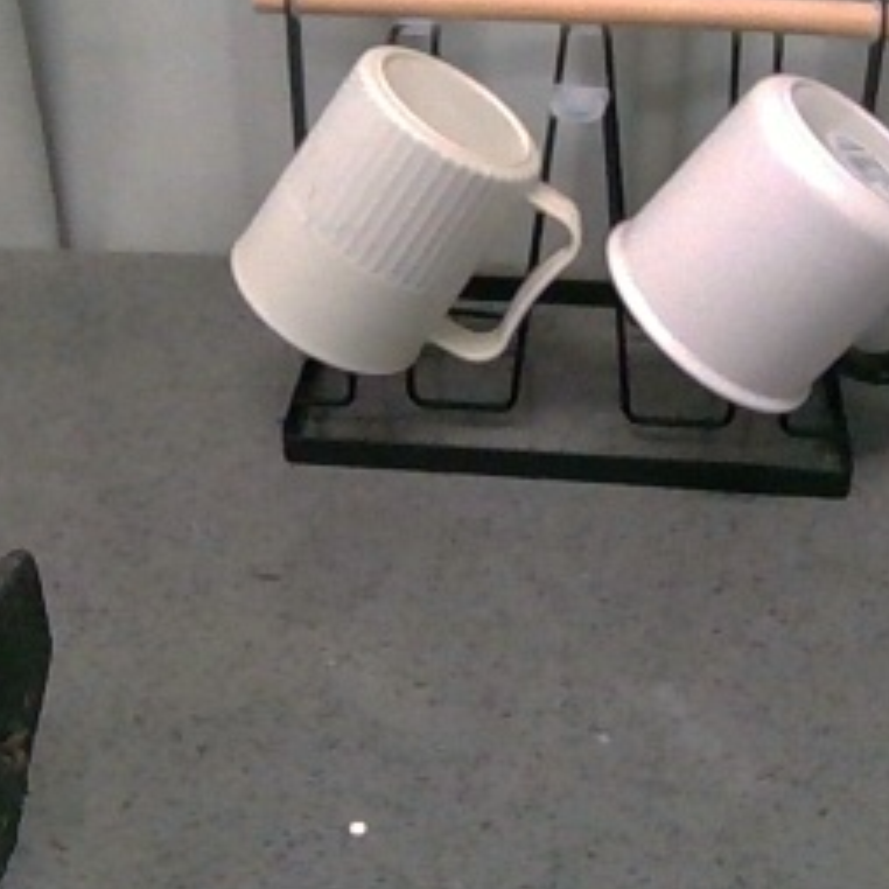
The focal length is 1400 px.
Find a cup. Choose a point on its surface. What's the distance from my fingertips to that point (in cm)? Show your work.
Where the fingertips would meet: pixel (588, 589), depth ≈ 10.0 cm
Cup: pixel (355, 260), depth ≈ 48.8 cm
Forward = object depth − fingertip depth = 48.8 − 10.0 = 38.8 cm
Right of the fingertips ≈ -5.1 cm
Down from the fingertips ≈ -2.8 cm
Distance = √(forward² + right² + down²) = √(38.8² + (-5.1)² + (-2.8)²) = 39.2 cm
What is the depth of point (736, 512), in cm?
53.5
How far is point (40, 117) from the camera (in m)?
0.691
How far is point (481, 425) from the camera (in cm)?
57.5
